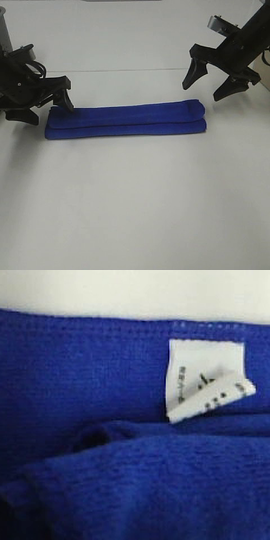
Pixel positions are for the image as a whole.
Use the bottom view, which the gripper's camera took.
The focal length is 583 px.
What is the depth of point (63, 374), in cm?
15.7
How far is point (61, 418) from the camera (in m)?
0.158
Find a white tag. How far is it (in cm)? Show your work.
Pixel: (200, 379)
Endpoints: (210, 341), (210, 410)
Size in the image = 410 − 341 = 69 px
Physical size ≈ 2.0 cm
Distance from the camera = focal length × physical size / size in the image = 583 × 2.0 / 69 = 16.9 cm
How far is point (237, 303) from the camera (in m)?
0.176
